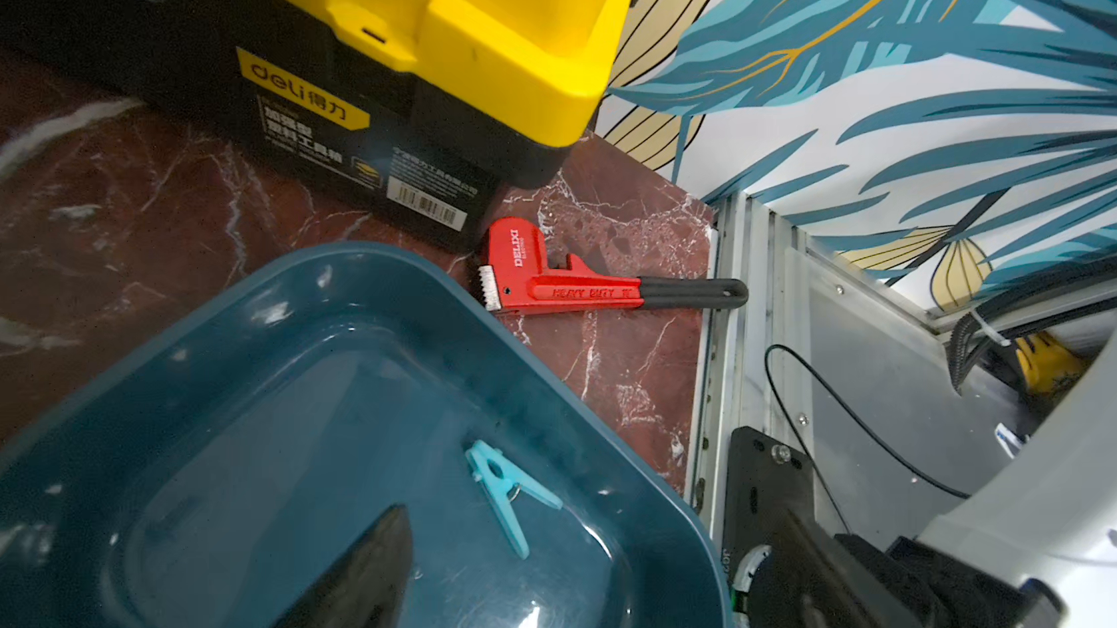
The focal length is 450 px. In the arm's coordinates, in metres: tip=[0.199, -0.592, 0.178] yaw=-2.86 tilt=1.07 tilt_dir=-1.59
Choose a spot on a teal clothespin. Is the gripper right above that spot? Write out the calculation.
Teal clothespin: pixel (503, 493)
Spot straight below the gripper: (441, 533)
Error right in the image ≈ 0.027 m
Error up in the image ≈ 0.017 m
Image right, in the arm's axes = (cos(yaw), sin(yaw)) = (cos(-2.86), sin(-2.86)) = (-0.961, -0.278)
Image up, in the arm's axes = (-sin(yaw), cos(yaw)) = (0.278, -0.961)
Move = error right · image right + error up · image up = 0.027 · (-0.961, -0.278) + 0.017 · (0.278, -0.961) = (-0.021, -0.024) m
Target = tip + move = (0.199, -0.592) + (-0.021, -0.024) = (0.178, -0.616) m
Distance to move = √((-0.021)² + (-0.024)²) = 0.032 m
Lined up (within 0.02 m)? 0.032 ≥ 0.02, so no
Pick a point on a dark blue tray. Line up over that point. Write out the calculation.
Dark blue tray: pixel (300, 410)
Spot straight below the gripper: (441, 533)
Error right in the image ≈ -0.072 m
Error up in the image ≈ 0.047 m
Image right, in the arm's axes = (cos(yaw), sin(yaw)) = (cos(-2.86), sin(-2.86)) = (-0.961, -0.278)
Image up, in the arm's axes = (-sin(yaw), cos(yaw)) = (0.278, -0.961)
Move = error right · image right + error up · image up = -0.072 · (-0.961, -0.278) + 0.047 · (0.278, -0.961) = (0.082, -0.025) m
Target = tip + move = (0.199, -0.592) + (0.082, -0.025) = (0.281, -0.617) m
Distance to move = √(0.082² + (-0.025)²) = 0.086 m
Lined up already (within 0.02 m)? 0.086 ≥ 0.02, so no
